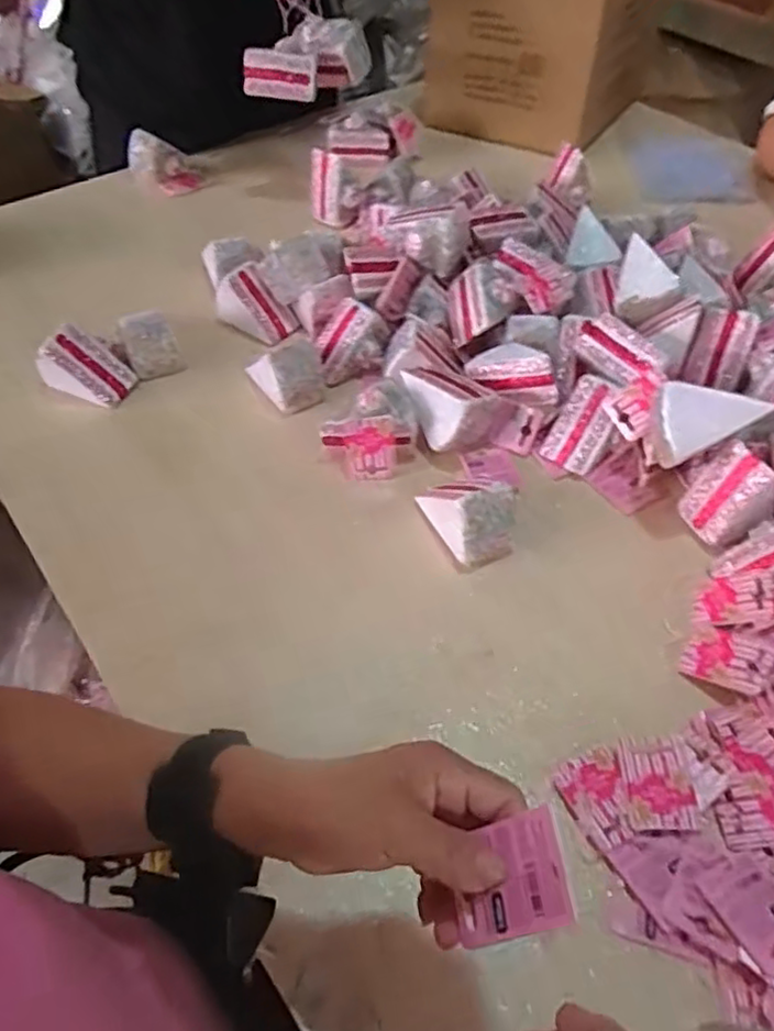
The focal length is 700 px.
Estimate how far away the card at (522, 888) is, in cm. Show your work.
Edge pixels: (495, 822), (522, 937)
Actual size ≈ 5.2 cm
Size in pixels = sqrt((522 - 495)^2 + (937 - 822)^2) = 118 px
Distance from the camera = focal length * actual size / size in pixels = 700 * 5.2 / 118 = 30.8 cm
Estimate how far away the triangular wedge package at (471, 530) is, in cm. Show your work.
Edge pixels: (414, 503), (515, 503)
Actual size ≈ 8.7 cm
Size in pixels = 515 - 414 = 101 px
Distance from the camera = focal length * actual size / size in pixels = 700 * 8.7 / 101 = 60.3 cm
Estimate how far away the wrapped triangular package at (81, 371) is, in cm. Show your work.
Edge pixels: (39, 346), (131, 392)
Actual size ≈ 10.6 cm
Size in pixels = sqrt((131 - 39)^2 + (392 - 346)^2) = 103 px
Distance from the camera = focal length * actual size / size in pixels = 700 * 10.6 / 103 = 72.0 cm
